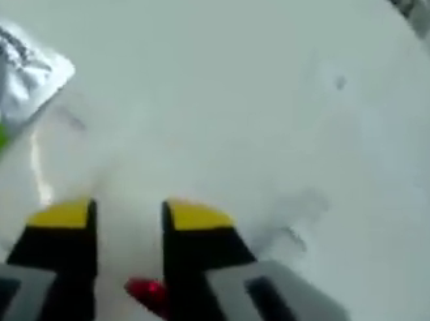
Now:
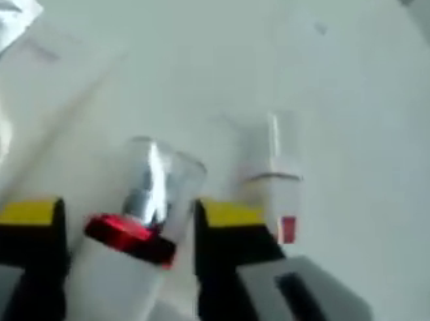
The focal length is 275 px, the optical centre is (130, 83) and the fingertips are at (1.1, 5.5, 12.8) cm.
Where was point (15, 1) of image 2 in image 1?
[46, 60]
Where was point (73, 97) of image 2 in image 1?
[103, 165]
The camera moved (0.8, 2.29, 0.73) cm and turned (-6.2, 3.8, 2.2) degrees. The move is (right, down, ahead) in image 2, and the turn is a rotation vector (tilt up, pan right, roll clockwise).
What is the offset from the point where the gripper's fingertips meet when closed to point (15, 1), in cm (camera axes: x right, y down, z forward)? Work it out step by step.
Same point in image 1: (46, 60)
Lens distortion: too large to triangulate
Estimated depth ≈ 17.5 cm
Right of the camera ≈ -8.1 cm
Down from the camera ≈ -5.7 cm
From the fingertips = (right, down, depth) − fingertips = (-8.1, -5.7, 17.5) − (1.1, 5.5, 12.8) = (-9.2, -11.2, 4.7) cm
If I closed now, would that point be between the fingertips? no
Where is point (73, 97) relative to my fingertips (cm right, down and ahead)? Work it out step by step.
Same point in image 1: (103, 165)
Lens distortion: too large to triangulate
Estimated depth ≈ 15.3 cm
Right of the camera = (x − centre x) × depth ÷ focal length = (73 − 130) × 15.3 ÷ 275 = -3.2 cm
Down from the camera = (y − centre y) × depth ÷ focal length = (97 − 83) × 15.3 ÷ 275 = 0.8 cm
From the fingertips = (right, down, depth) − fingertips = (-3.2, 0.8, 15.3) − (1.1, 5.5, 12.8) = (-4.3, -4.7, 2.5) cm
If I closed now, would that point be between the fingertips? no
